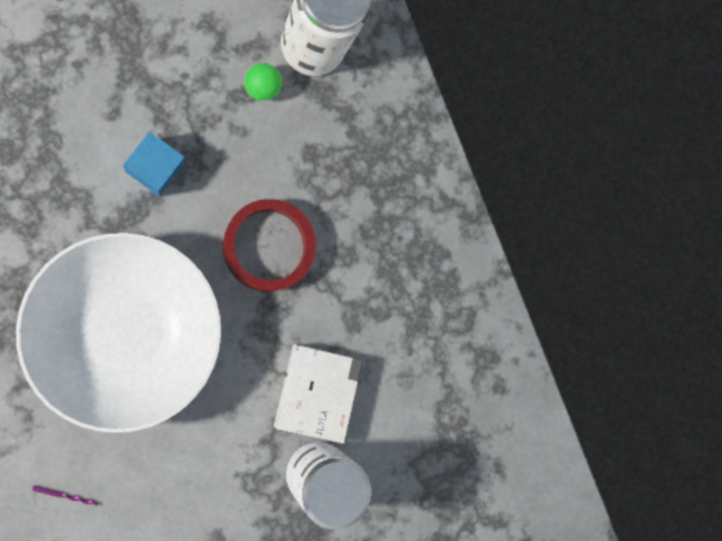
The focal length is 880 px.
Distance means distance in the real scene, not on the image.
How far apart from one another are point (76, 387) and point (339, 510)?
29.0 centimetres

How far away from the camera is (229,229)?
91.3 cm

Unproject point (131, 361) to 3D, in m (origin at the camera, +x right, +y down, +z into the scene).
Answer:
(-0.237, 0.094, 0.903)

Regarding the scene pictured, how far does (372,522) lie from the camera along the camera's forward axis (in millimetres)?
948

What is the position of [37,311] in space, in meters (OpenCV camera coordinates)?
(-0.317, 0.040, 0.858)

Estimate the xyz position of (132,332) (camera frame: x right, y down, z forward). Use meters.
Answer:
(-0.236, 0.064, 0.905)

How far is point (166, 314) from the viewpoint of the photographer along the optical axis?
0.912 metres

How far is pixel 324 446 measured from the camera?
0.900 m

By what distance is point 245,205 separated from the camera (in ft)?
3.011

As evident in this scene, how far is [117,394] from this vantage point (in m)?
0.889

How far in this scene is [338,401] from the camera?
36.28 inches

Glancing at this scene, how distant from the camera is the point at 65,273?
0.868m

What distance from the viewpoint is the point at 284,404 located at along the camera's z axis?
91.0 cm
